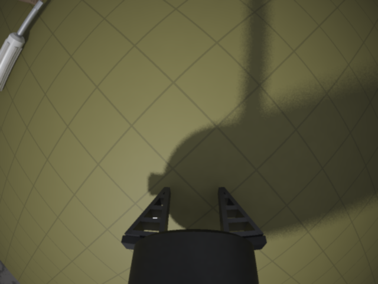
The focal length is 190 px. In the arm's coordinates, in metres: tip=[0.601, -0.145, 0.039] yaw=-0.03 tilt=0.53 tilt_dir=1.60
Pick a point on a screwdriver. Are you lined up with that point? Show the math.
Screwdriver: pixel (15, 45)
Spot straight below the gripper: (194, 189)
Gap right in the image ≈ -0.190 m
Gap up in the image ≈ 0.141 m
Image right, in the arm's axes = (cos(yaw), sin(yaw)) = (cos(-0.03), sin(-0.03)) = (1.000, -0.030)
Image up, in the arm's axes = (-sin(yaw), cos(yaw)) = (0.030, 1.000)
Move = gap right × image right + gap up × image up = -0.190 × (1.000, -0.030) + 0.141 × (0.030, 1.000) = (-0.186, 0.147) m
Goal = tip + move = (0.601, -0.145) + (-0.186, 0.147) = (0.415, 0.002) m
Distance to move = √((-0.186)² + 0.147²) = 0.237 m
Lined up (within 0.02 m)? 0.237 ≥ 0.02, so no
